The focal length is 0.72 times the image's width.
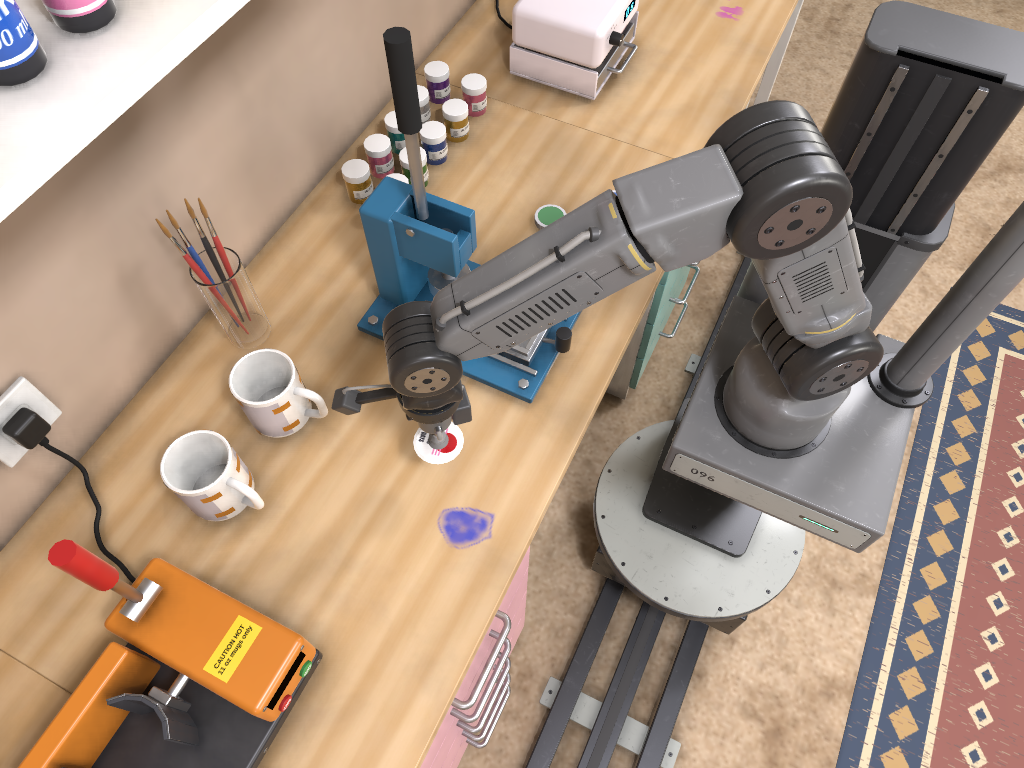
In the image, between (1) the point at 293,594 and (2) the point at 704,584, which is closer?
(1) the point at 293,594

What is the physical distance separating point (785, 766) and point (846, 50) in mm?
2420

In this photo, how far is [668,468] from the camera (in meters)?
1.06

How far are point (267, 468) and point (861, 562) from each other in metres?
1.41

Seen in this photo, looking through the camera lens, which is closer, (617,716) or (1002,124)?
(1002,124)

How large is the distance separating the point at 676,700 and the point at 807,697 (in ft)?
0.96

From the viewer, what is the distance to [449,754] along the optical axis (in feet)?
4.07

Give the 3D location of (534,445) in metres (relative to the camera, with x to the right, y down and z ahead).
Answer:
(0.030, 0.082, 0.985)

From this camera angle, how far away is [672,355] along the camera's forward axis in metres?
2.03

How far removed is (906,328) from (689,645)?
112.7cm

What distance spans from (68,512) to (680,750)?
4.083 feet

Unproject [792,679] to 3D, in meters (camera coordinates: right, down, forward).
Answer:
(0.609, 0.642, 1.608)

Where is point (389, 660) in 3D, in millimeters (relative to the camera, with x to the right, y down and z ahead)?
(-140, 316, 846)

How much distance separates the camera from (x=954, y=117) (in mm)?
789

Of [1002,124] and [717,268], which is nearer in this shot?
[1002,124]

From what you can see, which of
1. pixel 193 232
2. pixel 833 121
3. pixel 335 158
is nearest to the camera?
pixel 833 121

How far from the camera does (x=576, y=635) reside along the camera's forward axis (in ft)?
5.43

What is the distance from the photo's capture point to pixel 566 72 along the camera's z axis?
130.6 centimetres

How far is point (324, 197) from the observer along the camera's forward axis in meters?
1.21

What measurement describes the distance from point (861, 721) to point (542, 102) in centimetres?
141.6

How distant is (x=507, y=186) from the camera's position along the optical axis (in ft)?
4.02

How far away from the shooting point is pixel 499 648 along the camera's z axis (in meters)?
0.95

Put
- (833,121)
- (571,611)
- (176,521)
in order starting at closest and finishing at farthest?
(833,121) → (176,521) → (571,611)
